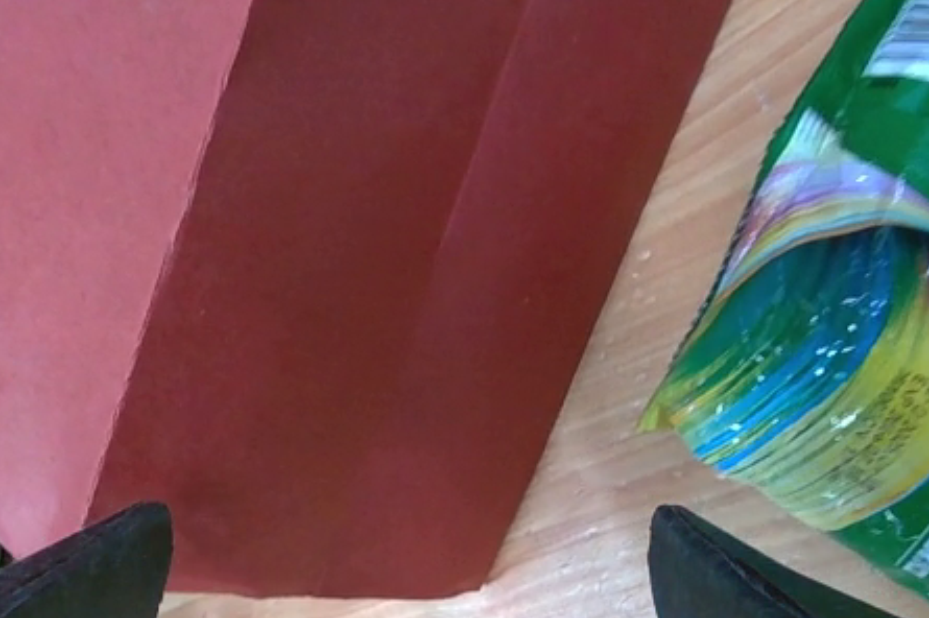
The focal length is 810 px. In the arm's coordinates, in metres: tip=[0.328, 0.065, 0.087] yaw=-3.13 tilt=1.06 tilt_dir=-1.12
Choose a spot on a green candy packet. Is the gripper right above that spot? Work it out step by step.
Green candy packet: pixel (907, 320)
Going straight down, the gripper lands at: (589, 507)
Gap right in the image ≈ 0.076 m
Gap up in the image ≈ 0.036 m
Image right, in the arm's axes = (cos(yaw), sin(yaw)) = (cos(-3.13), sin(-3.13)) = (-1.000, -0.012)
Image up, in the arm's axes = (-sin(yaw), cos(yaw)) = (0.012, -1.000)
Move = gap right · image right + gap up · image up = 0.076 · (-1.000, -0.012) + 0.036 · (0.012, -1.000) = (-0.076, -0.037) m
Target = tip + move = (0.328, 0.065) + (-0.076, -0.037) = (0.252, 0.028) m
Distance to move = √((-0.076)² + (-0.037)²) = 0.085 m
Lined up (within 0.02 m)? 0.085 ≥ 0.02, so no
